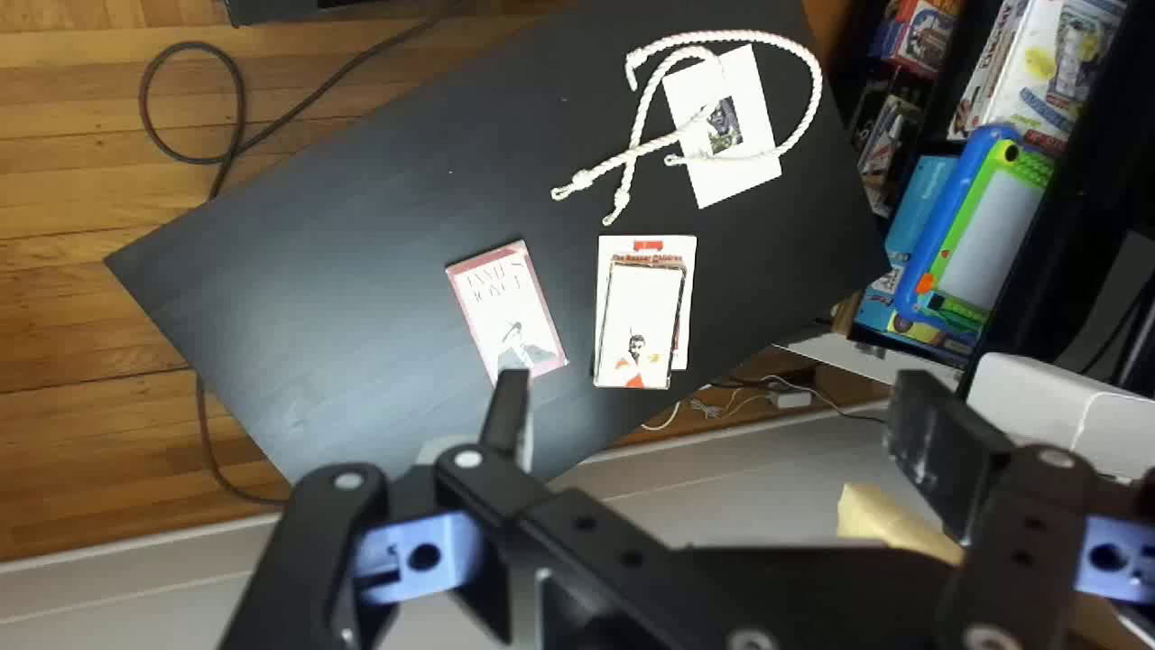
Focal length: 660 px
the book @ (491, 278) - width: 108 mm
the book @ (491, 278) length estimate: 166 mm
the book @ (491, 278) depth from viewpoint: 863 mm
